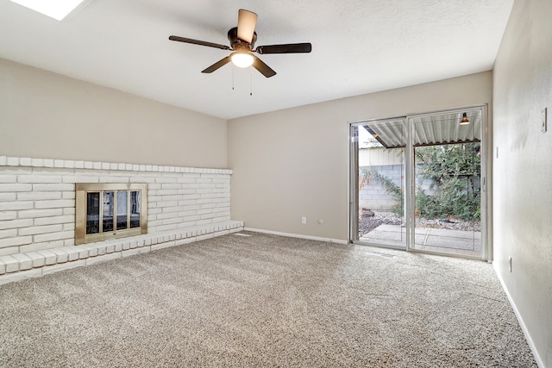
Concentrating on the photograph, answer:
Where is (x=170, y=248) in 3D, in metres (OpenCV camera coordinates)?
(-1.67, 1.02, 4.14)

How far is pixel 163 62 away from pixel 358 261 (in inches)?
136

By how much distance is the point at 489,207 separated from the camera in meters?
3.35

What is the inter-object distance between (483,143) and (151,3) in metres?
4.05

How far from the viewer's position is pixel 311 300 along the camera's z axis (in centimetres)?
231

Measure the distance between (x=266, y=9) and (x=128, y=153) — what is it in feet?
10.3

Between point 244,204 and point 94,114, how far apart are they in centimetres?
303

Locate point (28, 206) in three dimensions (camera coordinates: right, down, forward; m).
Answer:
(-2.94, 0.27, 3.12)

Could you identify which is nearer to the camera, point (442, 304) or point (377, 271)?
point (442, 304)

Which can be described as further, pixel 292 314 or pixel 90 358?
pixel 292 314

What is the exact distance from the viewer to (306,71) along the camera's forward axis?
133 inches

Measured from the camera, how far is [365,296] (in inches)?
93.7

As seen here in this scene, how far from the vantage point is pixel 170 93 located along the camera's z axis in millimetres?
4164

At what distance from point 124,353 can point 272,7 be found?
2692 mm

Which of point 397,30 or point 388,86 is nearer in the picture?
point 397,30

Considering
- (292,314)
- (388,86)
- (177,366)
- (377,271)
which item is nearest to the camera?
(177,366)

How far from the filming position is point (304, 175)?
4.80 m

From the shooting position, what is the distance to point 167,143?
15.4 feet

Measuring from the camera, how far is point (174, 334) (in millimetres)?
1782

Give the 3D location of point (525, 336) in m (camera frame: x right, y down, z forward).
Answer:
(1.66, 1.01, 1.74)

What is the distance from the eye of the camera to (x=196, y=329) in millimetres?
1846

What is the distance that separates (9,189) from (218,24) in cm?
299

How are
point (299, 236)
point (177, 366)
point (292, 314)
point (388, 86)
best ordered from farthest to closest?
point (299, 236) → point (388, 86) → point (292, 314) → point (177, 366)
